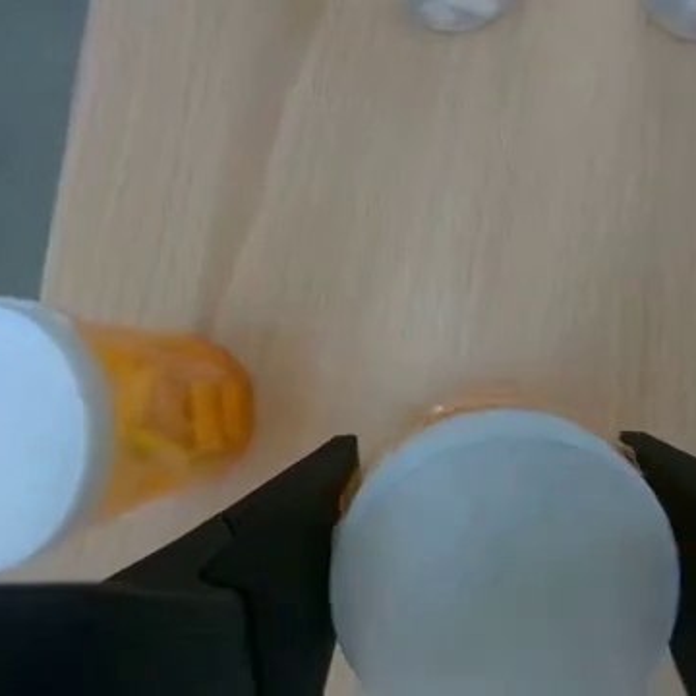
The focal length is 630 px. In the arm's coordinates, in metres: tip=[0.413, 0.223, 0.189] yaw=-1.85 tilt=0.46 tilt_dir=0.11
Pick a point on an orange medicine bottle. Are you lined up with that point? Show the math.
Orange medicine bottle: pixel (505, 563)
Going straight down, the gripper lands at: (487, 465)
Error right in the image ≈ 0.006 m
Error up in the image ≈ -0.007 m
Image right, in the arm's axes = (cos(yaw), sin(yaw)) = (cos(-1.85), sin(-1.85)) = (-0.276, -0.961)
Image up, in the arm's axes = (-sin(yaw), cos(yaw)) = (0.961, -0.276)
Move = error right * image right + error up * image up = 0.006 * (-0.276, -0.961) + (-0.007) * (0.961, -0.276) = (-0.008, -0.004) m
Goal = tip + move = (0.413, 0.223) + (-0.008, -0.004) = (0.405, 0.219) m
Length of the move = sqrt((-0.008)^2 + (-0.004)^2) = 0.009 m
Lined up (within 0.02 m)? 0.009 < 0.02, so yes
